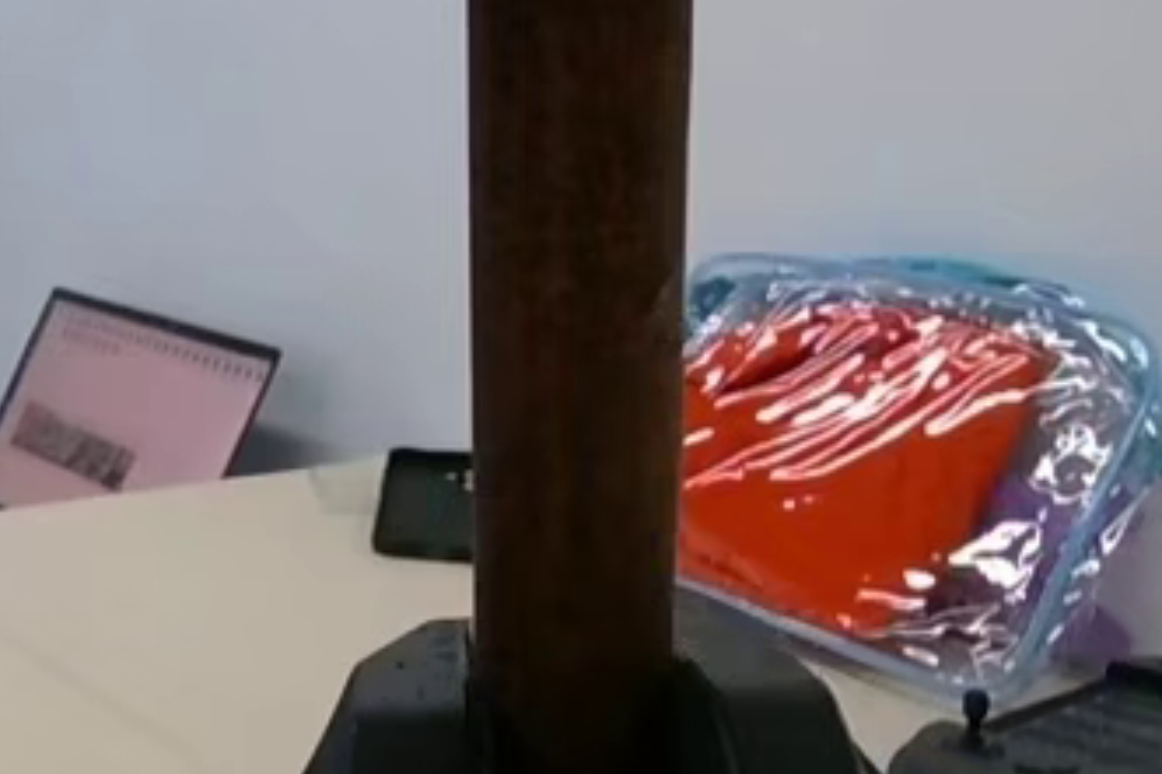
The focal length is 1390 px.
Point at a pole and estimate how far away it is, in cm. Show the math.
Location: (579, 394)
Opposite edges: (477, 532), (673, 532)
Apparent span = 673 - 477 = 196 px
Real span ≈ 1.1 cm
Distance from the camera = focal length × real span / apparent span = 1390 × 1.1 / 196 = 7.8 cm
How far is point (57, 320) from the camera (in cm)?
120.7
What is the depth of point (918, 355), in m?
0.641
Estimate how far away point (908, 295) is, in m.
0.660
